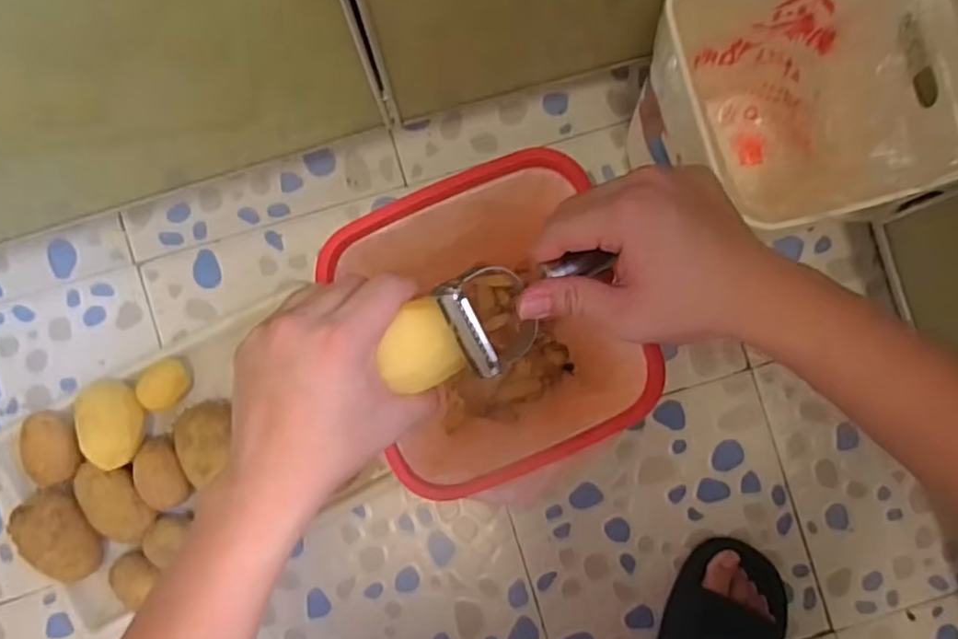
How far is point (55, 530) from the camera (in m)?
0.637
